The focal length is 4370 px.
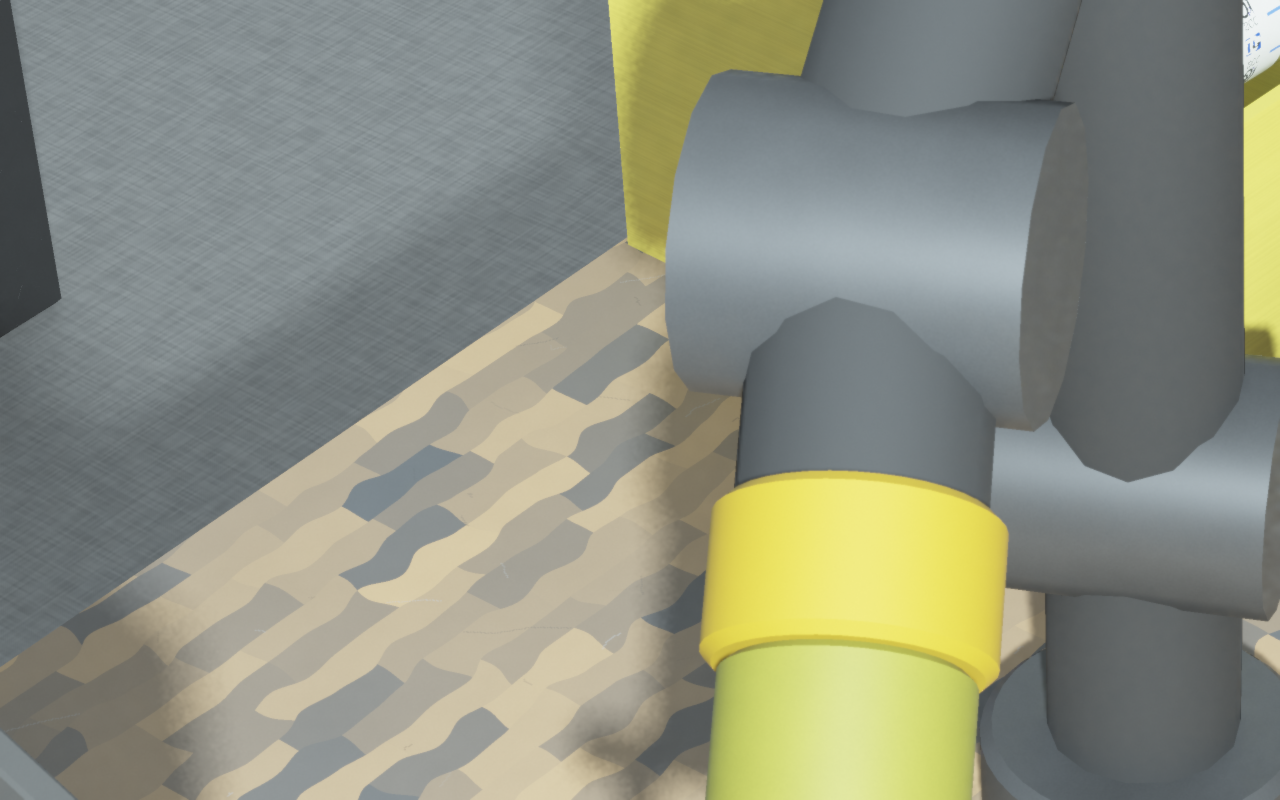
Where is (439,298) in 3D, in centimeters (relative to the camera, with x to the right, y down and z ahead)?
(-15.5, -7.9, 338.8)

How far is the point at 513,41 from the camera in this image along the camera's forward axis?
145.50 inches

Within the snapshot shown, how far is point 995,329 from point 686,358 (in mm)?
82

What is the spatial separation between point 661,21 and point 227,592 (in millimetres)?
280

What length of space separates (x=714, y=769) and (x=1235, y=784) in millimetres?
408

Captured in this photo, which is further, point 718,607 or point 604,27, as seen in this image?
point 604,27

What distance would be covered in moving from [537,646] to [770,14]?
0.256 m

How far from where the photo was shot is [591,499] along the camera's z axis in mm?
1618

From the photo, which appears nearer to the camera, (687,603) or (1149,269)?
(1149,269)

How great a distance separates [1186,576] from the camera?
1.350 m

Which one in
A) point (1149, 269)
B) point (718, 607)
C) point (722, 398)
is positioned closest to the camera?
point (718, 607)

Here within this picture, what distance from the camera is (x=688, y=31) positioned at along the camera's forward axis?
1663 mm

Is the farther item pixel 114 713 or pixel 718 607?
pixel 114 713

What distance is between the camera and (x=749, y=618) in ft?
3.413

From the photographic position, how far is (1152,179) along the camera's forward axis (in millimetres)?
1264

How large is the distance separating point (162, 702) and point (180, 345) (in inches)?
72.28

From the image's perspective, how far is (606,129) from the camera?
3.572 m

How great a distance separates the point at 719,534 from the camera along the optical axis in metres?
1.061

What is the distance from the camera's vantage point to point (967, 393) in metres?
1.065

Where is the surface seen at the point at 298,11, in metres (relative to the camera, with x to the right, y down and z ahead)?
(-0.294, -0.334, 3.760)

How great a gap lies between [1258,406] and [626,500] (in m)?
0.339

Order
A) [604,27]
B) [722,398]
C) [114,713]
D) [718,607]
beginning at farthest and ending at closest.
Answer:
[604,27] → [722,398] → [114,713] → [718,607]

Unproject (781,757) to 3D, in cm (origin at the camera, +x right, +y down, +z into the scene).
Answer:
(3.3, 8.4, 102.8)
